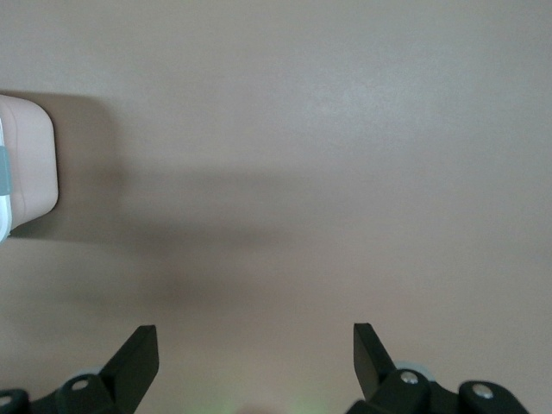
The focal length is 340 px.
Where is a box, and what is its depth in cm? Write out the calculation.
Location: (30, 164)
Opposite edges: (29, 101), (29, 221)
Apparent size = 221 - 101 = 120 px
Actual size ≈ 18.1 cm
Depth = focal length · actual size / apparent size = 340 · 18.1 / 120 = 51.3 cm
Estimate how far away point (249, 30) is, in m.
0.508
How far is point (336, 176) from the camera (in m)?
0.547
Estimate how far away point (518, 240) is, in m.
0.548
